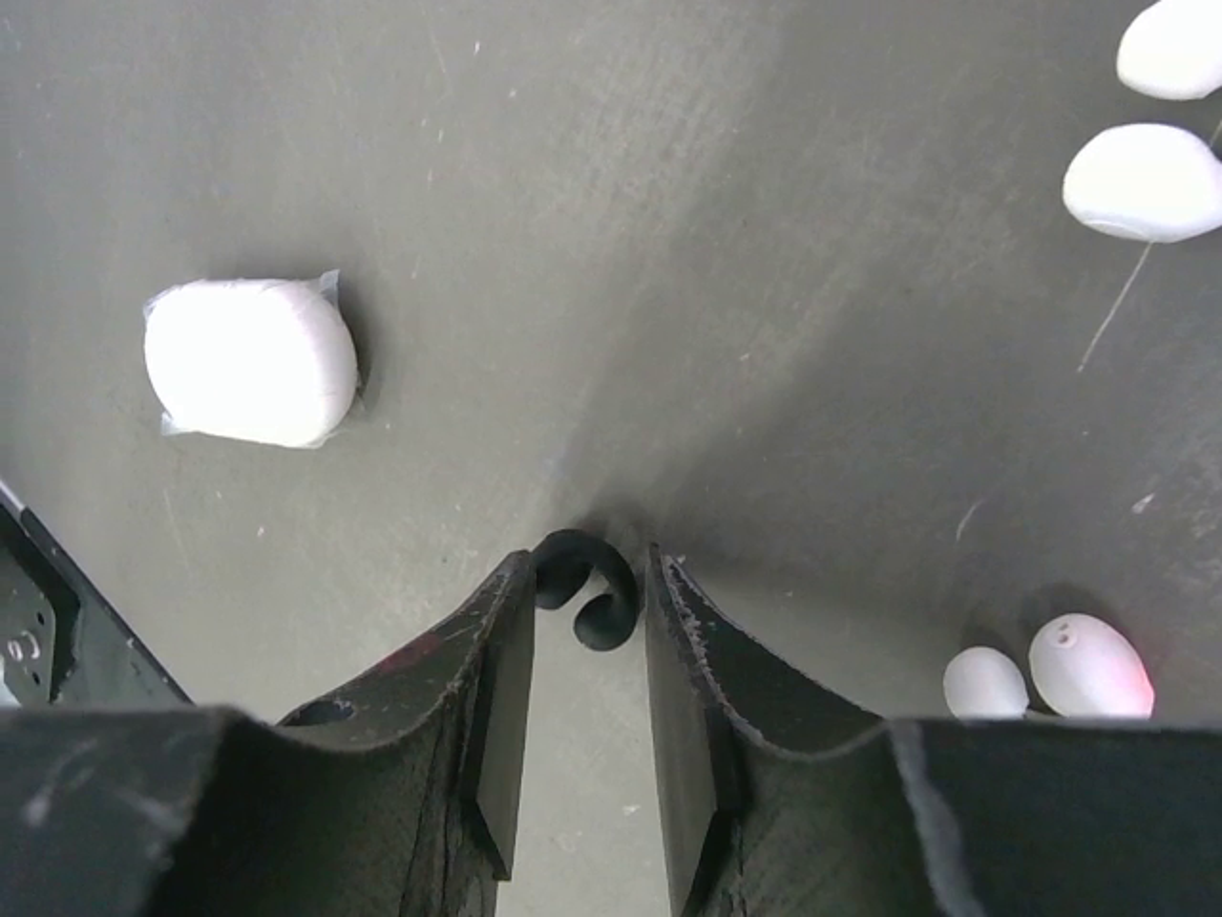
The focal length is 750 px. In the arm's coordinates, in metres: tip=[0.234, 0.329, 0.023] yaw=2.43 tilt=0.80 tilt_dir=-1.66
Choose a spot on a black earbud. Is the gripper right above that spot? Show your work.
Black earbud: at (566, 554)
Going straight down, the gripper lands at: (610, 554)
Gap right in the picture ≈ -0.008 m
Gap up in the picture ≈ 0.000 m
Picture right, in the arm's axes = (cos(yaw), sin(yaw)) = (cos(2.43), sin(2.43)) = (-0.757, 0.653)
Picture up, in the arm's axes = (-sin(yaw), cos(yaw)) = (-0.653, -0.757)
Move = gap right × picture right + gap up × picture up = -0.008 × (-0.757, 0.653) + 0.000 × (-0.653, -0.757) = (0.006, -0.005) m
New position = tip + move = (0.234, 0.329) + (0.006, -0.005) = (0.240, 0.324) m
Length of the move = √(0.006² + (-0.005)²) = 0.008 m
Lined up (within 0.02 m)? 0.008 < 0.02, so yes
